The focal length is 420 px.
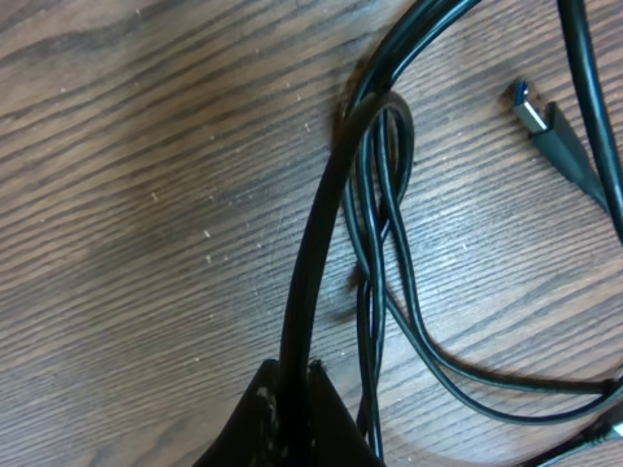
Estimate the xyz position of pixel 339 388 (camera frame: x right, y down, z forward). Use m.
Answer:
(0.013, 0.072, 0.196)

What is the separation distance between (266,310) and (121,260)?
2.39 inches

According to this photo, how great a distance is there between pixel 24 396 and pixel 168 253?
108 mm

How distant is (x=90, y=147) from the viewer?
0.461 feet

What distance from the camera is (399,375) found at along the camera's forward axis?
0.641ft

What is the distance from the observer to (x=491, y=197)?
0.16 meters

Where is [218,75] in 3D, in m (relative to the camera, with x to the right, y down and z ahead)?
(-0.029, -0.050, 0.132)

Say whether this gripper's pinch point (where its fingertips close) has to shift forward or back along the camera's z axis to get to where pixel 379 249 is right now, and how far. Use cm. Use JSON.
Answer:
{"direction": "forward", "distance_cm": 6.0}

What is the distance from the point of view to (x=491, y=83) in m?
0.14

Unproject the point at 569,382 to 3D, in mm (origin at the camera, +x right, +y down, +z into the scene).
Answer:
(123, 71, 203)

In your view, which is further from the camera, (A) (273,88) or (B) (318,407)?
(A) (273,88)

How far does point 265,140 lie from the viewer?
5.63 inches

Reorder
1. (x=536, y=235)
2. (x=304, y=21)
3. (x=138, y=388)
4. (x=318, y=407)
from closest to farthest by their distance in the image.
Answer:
(x=318, y=407)
(x=304, y=21)
(x=536, y=235)
(x=138, y=388)

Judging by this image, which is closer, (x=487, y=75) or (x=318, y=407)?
(x=318, y=407)

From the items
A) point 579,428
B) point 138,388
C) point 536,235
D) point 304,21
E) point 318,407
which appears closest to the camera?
point 318,407

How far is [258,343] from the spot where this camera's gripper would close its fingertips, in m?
0.09

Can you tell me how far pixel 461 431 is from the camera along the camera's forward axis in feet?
0.70

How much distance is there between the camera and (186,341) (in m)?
0.18

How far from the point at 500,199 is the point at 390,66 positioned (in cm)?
6.5

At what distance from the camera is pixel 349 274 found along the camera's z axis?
0.17 meters

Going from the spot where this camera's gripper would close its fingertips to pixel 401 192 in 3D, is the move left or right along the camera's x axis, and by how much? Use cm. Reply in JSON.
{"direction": "right", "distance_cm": 3.5}

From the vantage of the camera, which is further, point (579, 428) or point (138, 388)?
point (579, 428)

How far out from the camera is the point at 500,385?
19.4cm

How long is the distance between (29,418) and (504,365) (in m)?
0.23

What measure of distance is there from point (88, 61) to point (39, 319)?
108 millimetres

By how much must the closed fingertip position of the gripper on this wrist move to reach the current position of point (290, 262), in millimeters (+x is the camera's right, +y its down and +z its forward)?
(-5, -22, 70)
